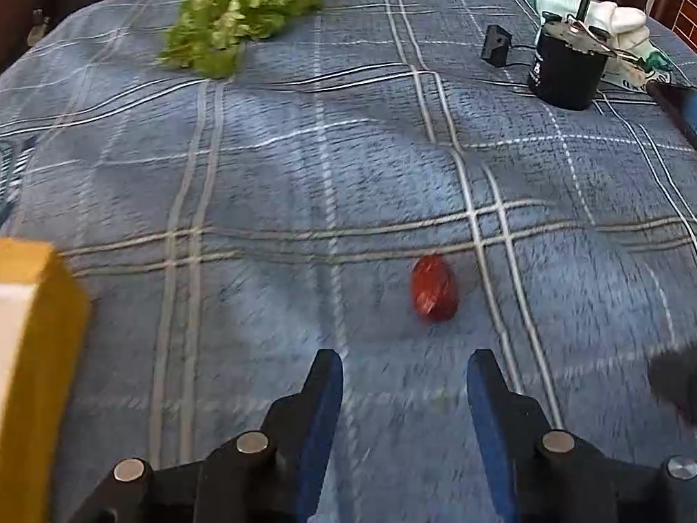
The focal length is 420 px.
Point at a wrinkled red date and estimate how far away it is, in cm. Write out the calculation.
Position in the image: (432, 288)
Opposite edges: (429, 254), (437, 322)
Size in pixels = sqrt((437 - 429)**2 + (322 - 254)**2) = 68 px
Physical size ~ 3.1 cm
Depth = focal length * physical size / size in pixels = 420 * 3.1 / 68 = 19.1 cm
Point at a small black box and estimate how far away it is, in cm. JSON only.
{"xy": [496, 44], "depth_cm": 30.6}
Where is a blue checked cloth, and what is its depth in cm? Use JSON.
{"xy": [338, 172], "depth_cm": 22.9}
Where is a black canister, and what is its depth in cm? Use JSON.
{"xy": [568, 62], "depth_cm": 27.2}
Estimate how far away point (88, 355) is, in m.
0.155
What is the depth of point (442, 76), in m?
0.284
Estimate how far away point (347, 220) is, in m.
0.214
